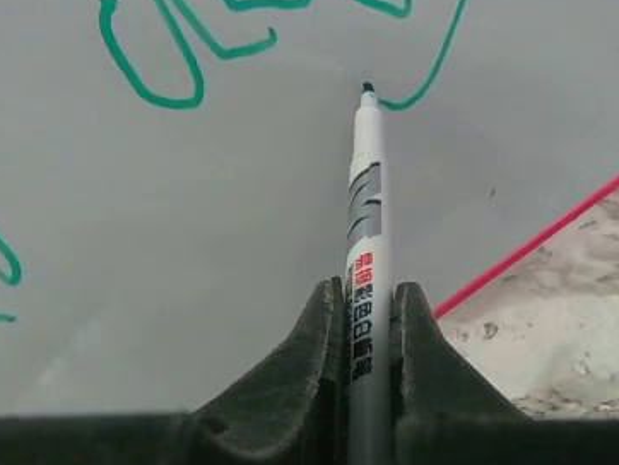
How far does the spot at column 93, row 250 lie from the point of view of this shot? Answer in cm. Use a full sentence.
The camera sees the spot at column 93, row 250 at a depth of 20.1 cm.

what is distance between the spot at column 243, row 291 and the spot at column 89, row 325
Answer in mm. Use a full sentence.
From the spot at column 243, row 291 to the spot at column 89, row 325 it is 48 mm.

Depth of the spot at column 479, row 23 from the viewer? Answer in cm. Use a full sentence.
The distance from the camera to the spot at column 479, row 23 is 19.7 cm.

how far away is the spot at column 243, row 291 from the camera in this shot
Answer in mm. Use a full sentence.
In camera coordinates, the spot at column 243, row 291 has a depth of 231 mm.

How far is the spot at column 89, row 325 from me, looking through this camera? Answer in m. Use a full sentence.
From the lens, the spot at column 89, row 325 is about 0.217 m away.

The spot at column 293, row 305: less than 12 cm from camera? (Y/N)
N

